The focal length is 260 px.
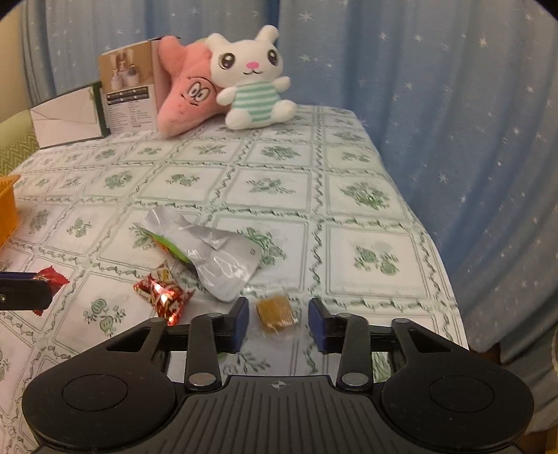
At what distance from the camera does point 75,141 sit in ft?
1.403

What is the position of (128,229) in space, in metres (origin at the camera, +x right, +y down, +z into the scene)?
(-0.147, -0.012, 0.226)

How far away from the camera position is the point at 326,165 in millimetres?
311

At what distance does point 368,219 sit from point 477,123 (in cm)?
50.2

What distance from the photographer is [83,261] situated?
0.195 m

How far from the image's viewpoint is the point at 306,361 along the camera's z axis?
0.479 feet

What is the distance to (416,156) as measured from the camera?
58.7 centimetres

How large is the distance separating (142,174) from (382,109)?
0.552 m

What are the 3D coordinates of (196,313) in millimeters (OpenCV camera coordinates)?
(-56, 49, 168)

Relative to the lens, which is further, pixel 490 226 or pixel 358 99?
pixel 490 226

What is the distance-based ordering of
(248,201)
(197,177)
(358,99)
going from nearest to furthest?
(248,201) < (197,177) < (358,99)

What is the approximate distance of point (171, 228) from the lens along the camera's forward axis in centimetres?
19.8

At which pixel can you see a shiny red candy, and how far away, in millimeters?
[164,293], 160 millimeters

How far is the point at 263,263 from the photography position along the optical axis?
7.95 inches

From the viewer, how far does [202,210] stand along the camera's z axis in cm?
24.5

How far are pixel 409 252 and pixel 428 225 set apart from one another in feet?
1.827

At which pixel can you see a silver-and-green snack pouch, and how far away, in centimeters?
(209, 251), 18.5 centimeters

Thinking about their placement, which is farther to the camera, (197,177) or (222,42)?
(222,42)

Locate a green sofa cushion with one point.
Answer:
(14,150)

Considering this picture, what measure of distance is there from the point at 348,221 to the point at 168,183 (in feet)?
0.670
